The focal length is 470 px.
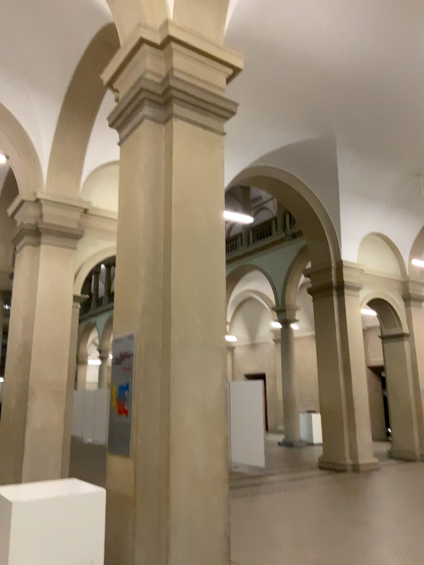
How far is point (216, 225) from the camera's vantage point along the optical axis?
4.03 metres

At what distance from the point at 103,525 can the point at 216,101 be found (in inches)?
142

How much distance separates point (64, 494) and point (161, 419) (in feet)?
2.76

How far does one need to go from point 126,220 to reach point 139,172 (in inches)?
17.4

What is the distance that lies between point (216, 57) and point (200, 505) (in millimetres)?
3802

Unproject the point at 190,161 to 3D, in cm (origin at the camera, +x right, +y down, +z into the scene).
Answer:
(-20, -103, 406)

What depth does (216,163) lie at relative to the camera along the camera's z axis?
4.18 meters

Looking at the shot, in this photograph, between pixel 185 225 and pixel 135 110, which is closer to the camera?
pixel 185 225

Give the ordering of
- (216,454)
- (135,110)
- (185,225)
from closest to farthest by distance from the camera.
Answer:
(216,454)
(185,225)
(135,110)

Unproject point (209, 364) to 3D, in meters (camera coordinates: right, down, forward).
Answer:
(-0.02, 0.66, 3.72)

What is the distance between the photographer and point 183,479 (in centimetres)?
343

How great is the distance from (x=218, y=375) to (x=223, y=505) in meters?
0.96

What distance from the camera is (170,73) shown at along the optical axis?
4.22 m

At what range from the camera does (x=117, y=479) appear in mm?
3582

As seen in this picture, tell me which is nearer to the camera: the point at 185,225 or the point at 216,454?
the point at 216,454

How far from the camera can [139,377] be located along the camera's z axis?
3664mm

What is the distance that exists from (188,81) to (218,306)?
6.66ft

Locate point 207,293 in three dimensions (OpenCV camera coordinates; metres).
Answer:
(-0.04, 0.10, 3.86)

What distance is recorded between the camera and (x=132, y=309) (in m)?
3.85

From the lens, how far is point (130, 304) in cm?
388

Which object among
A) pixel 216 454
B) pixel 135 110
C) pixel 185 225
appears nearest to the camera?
pixel 216 454

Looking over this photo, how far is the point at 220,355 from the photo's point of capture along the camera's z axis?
381cm
